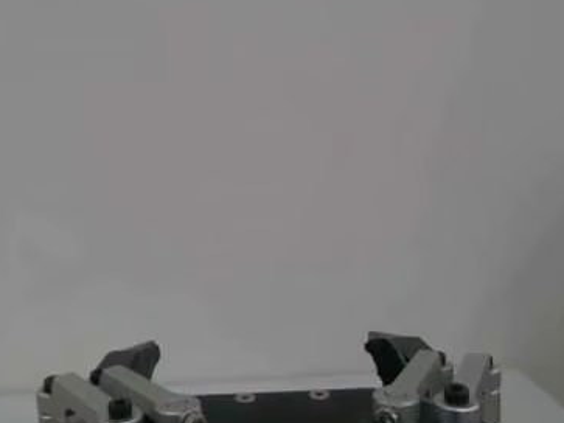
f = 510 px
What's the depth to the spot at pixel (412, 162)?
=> Approx. 531 millimetres.
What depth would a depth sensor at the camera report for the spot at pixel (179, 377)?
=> Approx. 554 millimetres.
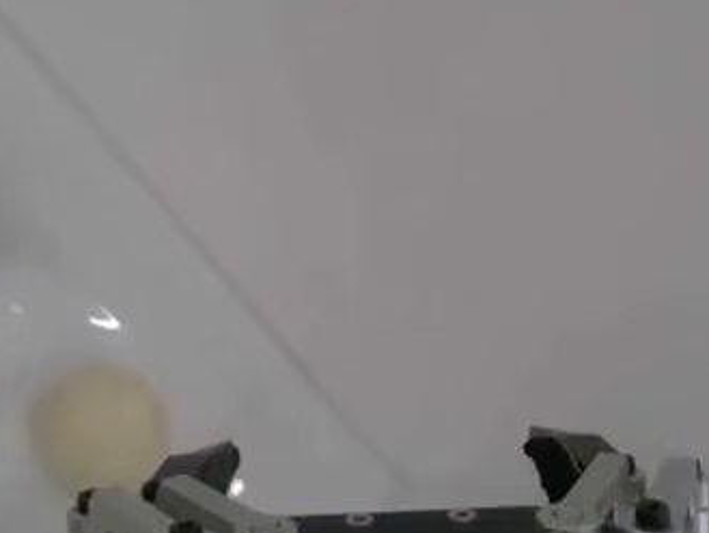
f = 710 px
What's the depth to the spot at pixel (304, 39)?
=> Approx. 575 millimetres.
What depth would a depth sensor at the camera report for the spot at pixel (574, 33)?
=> Approx. 520 millimetres.
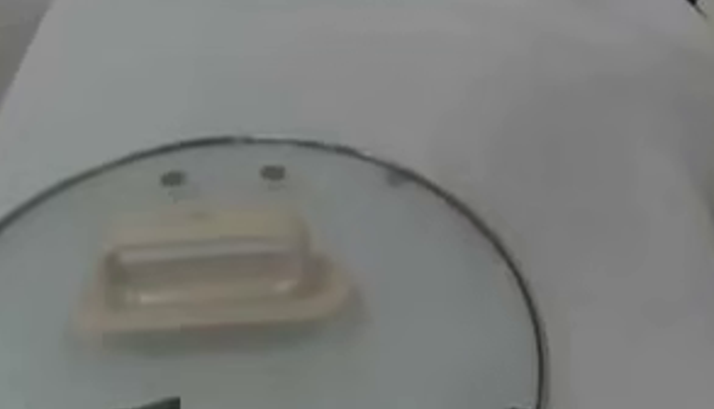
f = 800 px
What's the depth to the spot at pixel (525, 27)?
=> Approx. 549 millimetres.
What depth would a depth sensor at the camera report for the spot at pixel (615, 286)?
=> Approx. 375 millimetres.
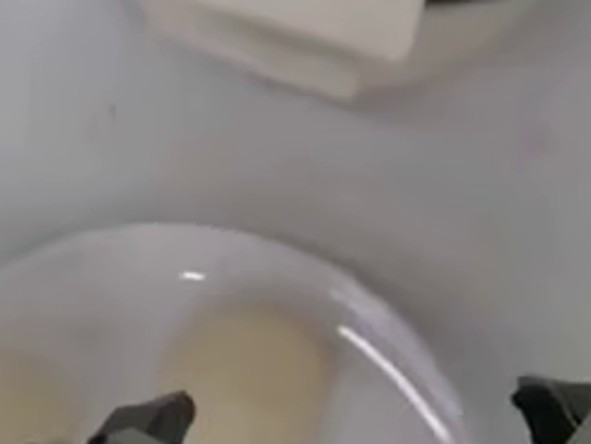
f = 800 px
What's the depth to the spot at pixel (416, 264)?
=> Approx. 429 millimetres.
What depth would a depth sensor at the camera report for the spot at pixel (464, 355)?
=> Approx. 426 millimetres.
